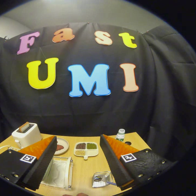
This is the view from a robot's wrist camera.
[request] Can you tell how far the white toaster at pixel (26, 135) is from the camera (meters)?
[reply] It's 0.345 meters away.
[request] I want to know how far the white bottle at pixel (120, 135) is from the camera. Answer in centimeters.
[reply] It's about 42.7 centimeters away.
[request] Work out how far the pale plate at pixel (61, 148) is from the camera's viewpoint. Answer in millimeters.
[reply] Looks like 444 millimeters.
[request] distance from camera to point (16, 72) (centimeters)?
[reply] Roughly 52.3 centimeters.
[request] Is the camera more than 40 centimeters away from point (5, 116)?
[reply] yes
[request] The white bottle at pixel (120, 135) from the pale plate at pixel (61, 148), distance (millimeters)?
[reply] About 369 millimeters apart.
